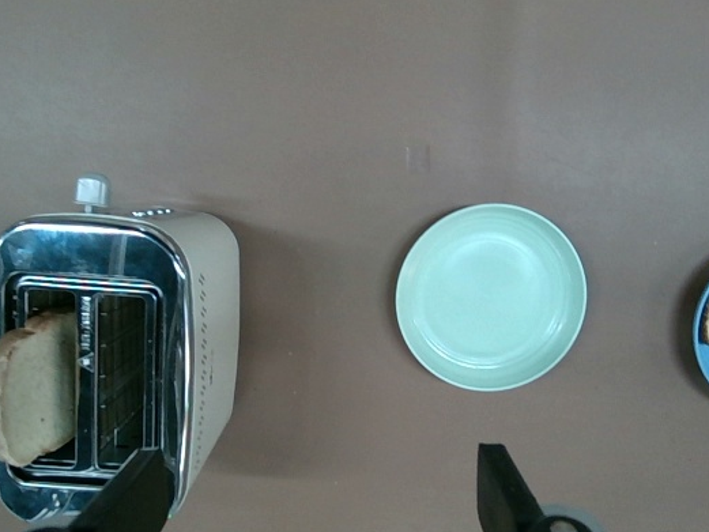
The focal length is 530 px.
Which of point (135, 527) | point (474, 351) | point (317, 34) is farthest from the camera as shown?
point (474, 351)

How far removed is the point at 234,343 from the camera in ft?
1.763

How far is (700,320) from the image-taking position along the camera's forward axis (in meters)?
0.558

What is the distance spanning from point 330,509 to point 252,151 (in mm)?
412

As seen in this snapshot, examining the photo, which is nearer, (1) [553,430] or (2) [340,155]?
(2) [340,155]

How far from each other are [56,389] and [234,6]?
0.396m

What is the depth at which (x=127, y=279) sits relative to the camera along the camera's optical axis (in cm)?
38.3

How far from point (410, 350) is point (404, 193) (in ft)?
0.560

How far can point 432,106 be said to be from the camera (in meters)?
0.544

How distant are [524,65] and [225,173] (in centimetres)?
33.0

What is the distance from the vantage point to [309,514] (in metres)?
0.610

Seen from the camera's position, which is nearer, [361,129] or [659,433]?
[361,129]

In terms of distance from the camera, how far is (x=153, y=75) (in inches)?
21.27

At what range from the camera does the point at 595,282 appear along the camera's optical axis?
56.9 centimetres

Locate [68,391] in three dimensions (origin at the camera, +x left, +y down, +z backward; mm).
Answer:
(224, 98, -414)

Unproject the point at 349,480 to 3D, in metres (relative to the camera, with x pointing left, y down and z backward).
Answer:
(0.006, 0.245, -0.603)

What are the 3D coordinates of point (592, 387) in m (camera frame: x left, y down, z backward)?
(-0.266, 0.135, -0.586)

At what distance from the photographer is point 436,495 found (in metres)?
0.605

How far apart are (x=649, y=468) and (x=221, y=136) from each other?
0.604m

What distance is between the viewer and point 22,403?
14.59 inches

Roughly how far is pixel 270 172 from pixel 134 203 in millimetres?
149

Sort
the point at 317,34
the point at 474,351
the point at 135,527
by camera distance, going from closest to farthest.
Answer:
the point at 135,527
the point at 317,34
the point at 474,351

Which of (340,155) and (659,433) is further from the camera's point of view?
(659,433)
